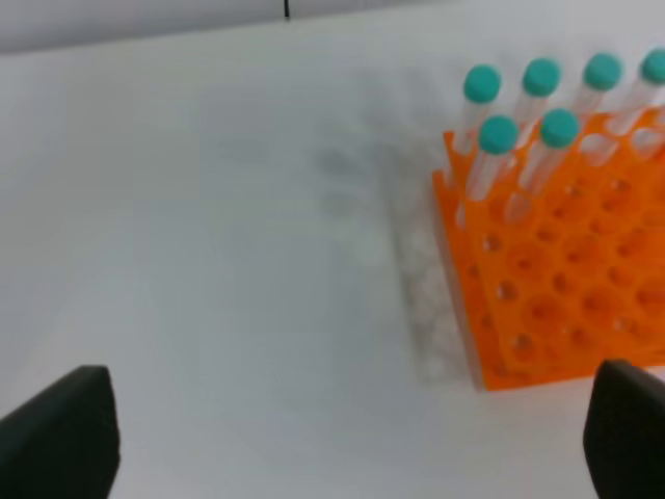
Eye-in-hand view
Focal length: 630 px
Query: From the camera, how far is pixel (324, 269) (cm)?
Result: About 41.5 cm.
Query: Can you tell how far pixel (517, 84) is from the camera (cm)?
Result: About 51.7 cm.
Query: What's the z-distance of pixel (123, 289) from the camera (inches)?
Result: About 16.3 in.
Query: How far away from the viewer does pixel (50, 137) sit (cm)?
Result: About 47.9 cm.
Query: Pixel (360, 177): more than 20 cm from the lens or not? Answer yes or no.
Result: Yes.
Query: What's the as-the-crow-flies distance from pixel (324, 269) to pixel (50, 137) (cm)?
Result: About 23.7 cm.
